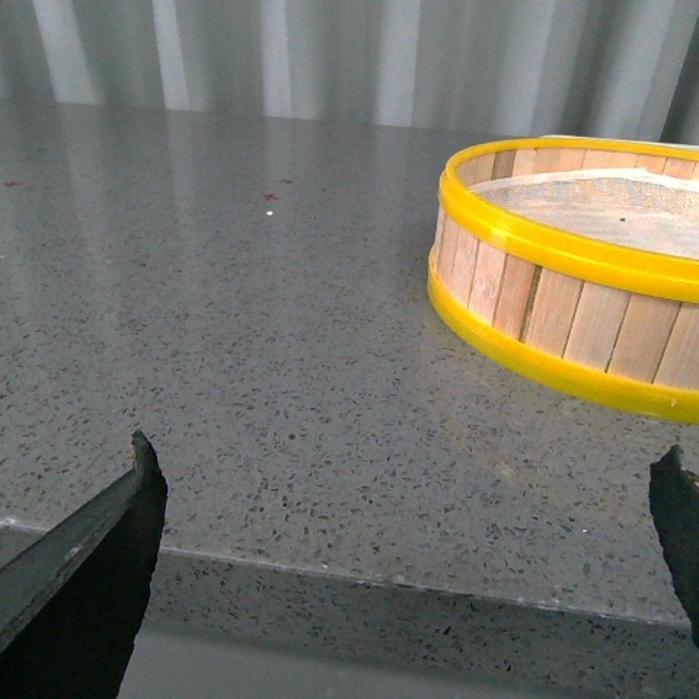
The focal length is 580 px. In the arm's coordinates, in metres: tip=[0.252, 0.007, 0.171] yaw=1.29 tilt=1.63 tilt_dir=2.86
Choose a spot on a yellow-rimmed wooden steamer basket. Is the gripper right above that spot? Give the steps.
Yellow-rimmed wooden steamer basket: pixel (676, 335)
Spot straight below the gripper: below the image
Gap right in the image ≈ 0.116 m
Gap up in the image ≈ 0.118 m
Image right, in the arm's axes = (cos(yaw), sin(yaw)) = (cos(1.29), sin(1.29)) = (0.277, 0.961)
Image up, in the arm's axes = (-sin(yaw), cos(yaw)) = (-0.961, 0.277)
Move = gap right × image right + gap up × image up = 0.116 × (0.277, 0.961) + 0.118 × (-0.961, 0.277) = (-0.081, 0.144) m
New position = tip + move = (0.252, 0.007) + (-0.081, 0.144) = (0.171, 0.151) m
Distance to move = √((-0.081)² + 0.144²) = 0.165 m
Lined up (within 0.02 m)? 0.165 ≥ 0.02, so no
